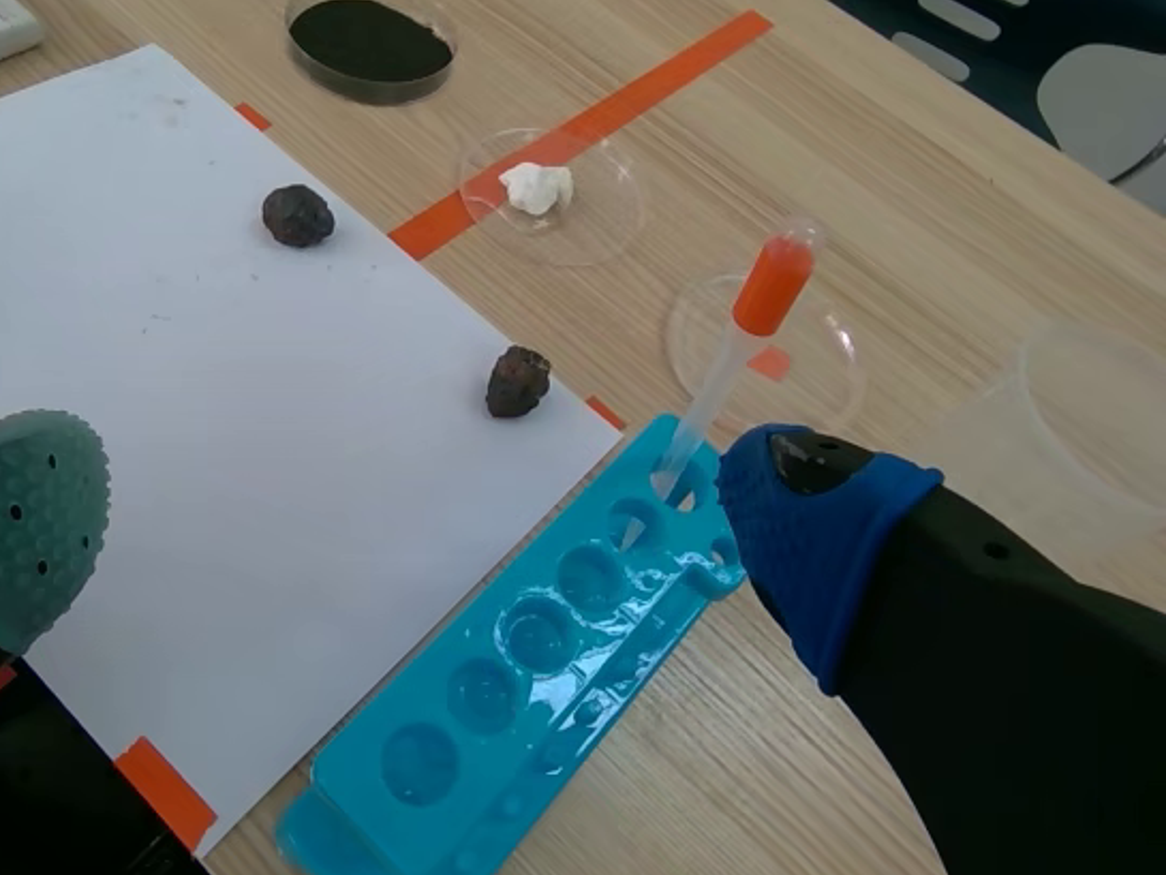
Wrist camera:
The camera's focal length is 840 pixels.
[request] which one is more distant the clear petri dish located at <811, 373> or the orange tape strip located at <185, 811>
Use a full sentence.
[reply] Comparing the orange tape strip located at <185, 811> and the clear petri dish located at <811, 373>, the more distant object is the clear petri dish.
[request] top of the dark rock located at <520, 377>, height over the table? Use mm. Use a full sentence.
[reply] Measured up from the table, the highest point of the dark rock located at <520, 377> is at 20 mm.
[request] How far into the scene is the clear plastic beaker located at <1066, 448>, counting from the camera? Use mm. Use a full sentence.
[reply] The clear plastic beaker located at <1066, 448> has a depth from the camera of 381 mm.
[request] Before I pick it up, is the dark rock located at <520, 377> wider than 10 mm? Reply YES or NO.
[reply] YES.
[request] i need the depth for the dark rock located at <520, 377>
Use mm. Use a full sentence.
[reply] Judging by eye, the dark rock located at <520, 377> is 322 mm from the camera.
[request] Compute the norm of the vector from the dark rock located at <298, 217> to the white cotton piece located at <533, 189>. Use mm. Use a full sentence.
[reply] The 3D distance between the dark rock located at <298, 217> and the white cotton piece located at <533, 189> comes to 109 mm.
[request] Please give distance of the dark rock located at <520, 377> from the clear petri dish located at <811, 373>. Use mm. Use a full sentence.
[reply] Between the dark rock located at <520, 377> and the clear petri dish located at <811, 373>, the distance is 146 mm.
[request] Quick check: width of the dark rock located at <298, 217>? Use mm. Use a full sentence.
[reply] The width across the dark rock located at <298, 217> works out to 25 mm.
